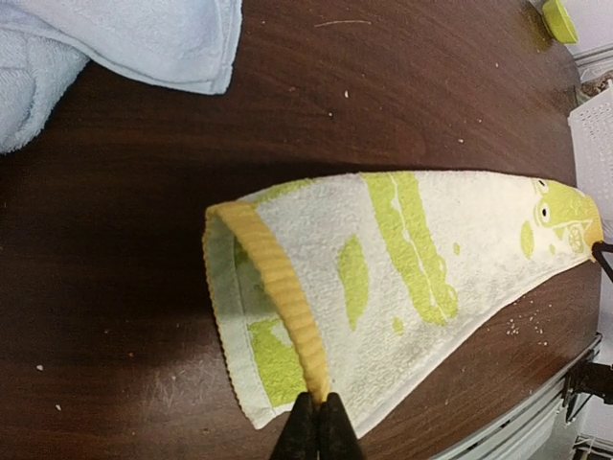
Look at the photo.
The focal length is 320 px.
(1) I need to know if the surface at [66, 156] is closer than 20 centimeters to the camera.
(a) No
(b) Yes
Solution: b
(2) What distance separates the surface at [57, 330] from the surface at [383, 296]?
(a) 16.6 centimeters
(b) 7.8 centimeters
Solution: a
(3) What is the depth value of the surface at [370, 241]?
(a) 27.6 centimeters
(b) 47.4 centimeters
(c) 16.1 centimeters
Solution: c
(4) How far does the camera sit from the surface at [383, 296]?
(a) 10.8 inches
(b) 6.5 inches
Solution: b
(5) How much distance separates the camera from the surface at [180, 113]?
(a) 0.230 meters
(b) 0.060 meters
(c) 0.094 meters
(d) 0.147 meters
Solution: d
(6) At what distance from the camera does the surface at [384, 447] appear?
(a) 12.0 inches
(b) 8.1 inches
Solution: b
